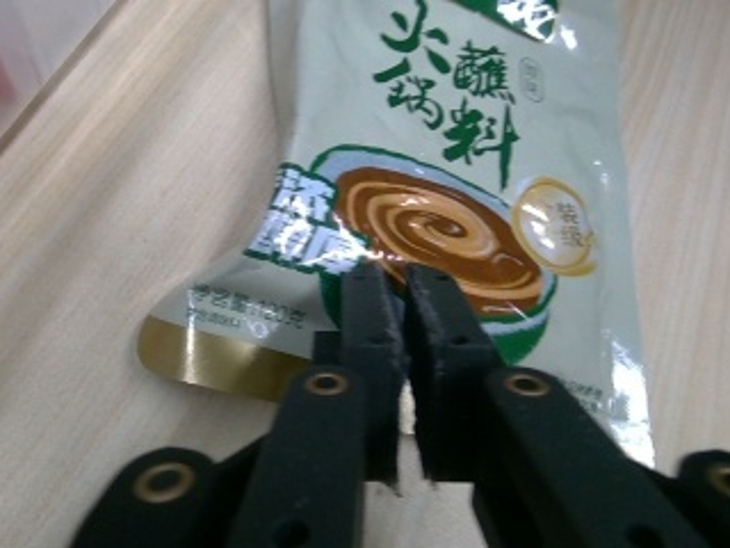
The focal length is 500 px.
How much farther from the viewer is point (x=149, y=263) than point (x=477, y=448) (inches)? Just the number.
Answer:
1.7
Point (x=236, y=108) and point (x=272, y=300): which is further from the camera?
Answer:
point (x=236, y=108)
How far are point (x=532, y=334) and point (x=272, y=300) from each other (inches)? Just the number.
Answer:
2.3
